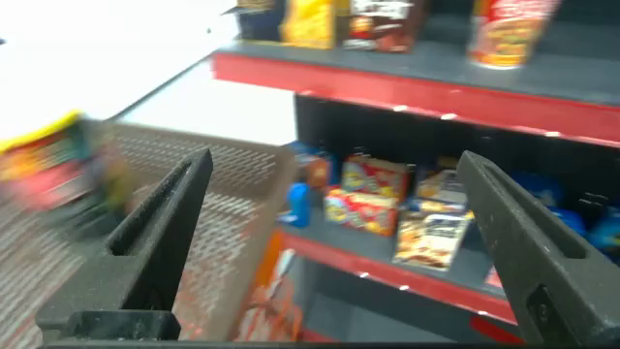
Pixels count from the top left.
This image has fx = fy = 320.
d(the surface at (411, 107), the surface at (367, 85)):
0.066 m
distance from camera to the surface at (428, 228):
0.616 m
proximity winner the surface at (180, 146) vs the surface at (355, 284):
the surface at (180, 146)
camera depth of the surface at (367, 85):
0.439 m
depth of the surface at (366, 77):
0.435 m
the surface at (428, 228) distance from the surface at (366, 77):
0.332 m
